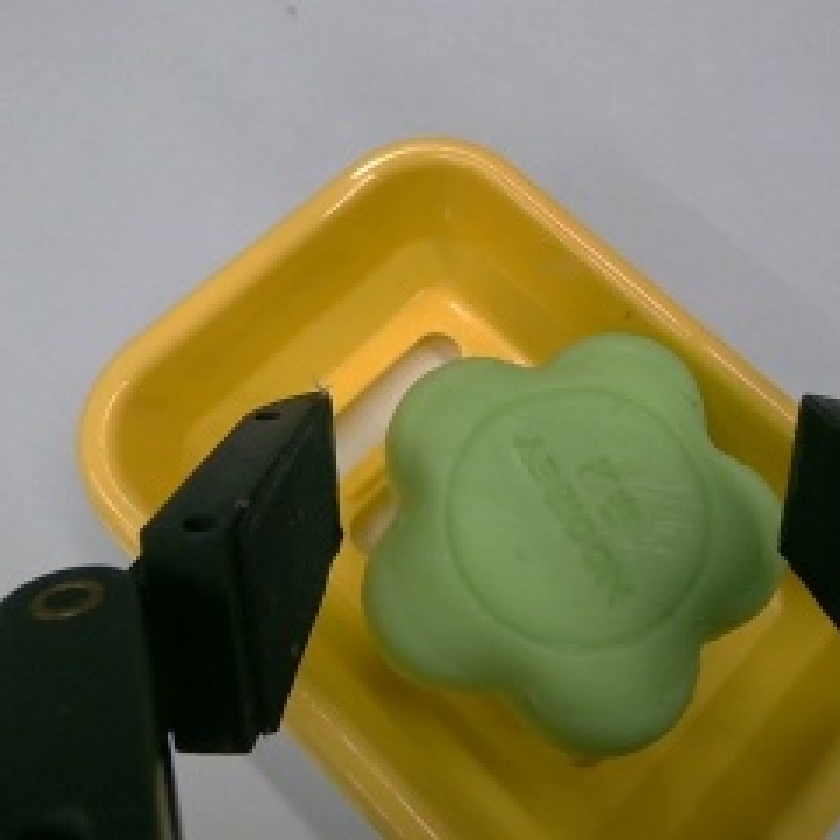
Set the gripper width for the green flower-shaped soap @ x=568, y=533: how wide is it? Tell me briefly.
Looks like 6.0 cm.
Straight-line distance, the yellow soap dish @ x=281, y=369 to the green flower-shaped soap @ x=568, y=533? Tell me briefly.
Around 7.0 cm, point to point.
Please report the distance between the lens and the yellow soap dish @ x=281, y=369. Answer in a sentence.
It's about 14.7 cm away.
